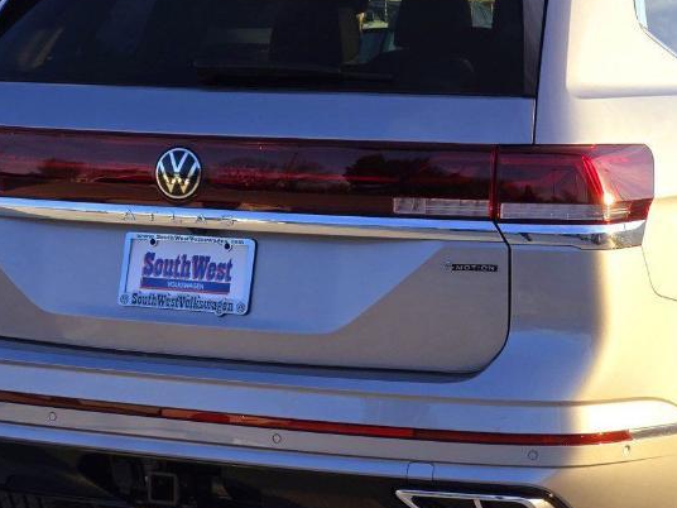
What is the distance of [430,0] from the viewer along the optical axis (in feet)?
13.6

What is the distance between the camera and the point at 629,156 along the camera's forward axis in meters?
3.95

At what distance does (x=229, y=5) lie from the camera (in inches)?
168

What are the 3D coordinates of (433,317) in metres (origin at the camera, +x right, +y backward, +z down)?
(0.20, -3.85, 0.13)

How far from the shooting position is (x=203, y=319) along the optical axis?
4033 mm

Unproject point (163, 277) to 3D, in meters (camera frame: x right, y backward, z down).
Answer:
(-0.38, -4.08, 0.05)

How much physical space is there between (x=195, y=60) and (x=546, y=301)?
1.01m

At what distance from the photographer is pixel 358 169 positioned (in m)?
3.90

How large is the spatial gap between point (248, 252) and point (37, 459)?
2.41 ft

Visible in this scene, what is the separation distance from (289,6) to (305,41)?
0.12 metres

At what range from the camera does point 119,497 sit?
4274 millimetres

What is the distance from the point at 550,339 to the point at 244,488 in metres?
0.78

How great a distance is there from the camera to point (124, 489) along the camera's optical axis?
4258 millimetres

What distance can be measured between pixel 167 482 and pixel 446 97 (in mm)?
1077

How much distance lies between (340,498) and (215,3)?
1193 millimetres

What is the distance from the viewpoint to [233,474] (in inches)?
160

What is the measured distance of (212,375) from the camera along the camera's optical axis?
4.01 meters

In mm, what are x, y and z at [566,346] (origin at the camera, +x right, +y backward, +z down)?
(476, -3827, 194)
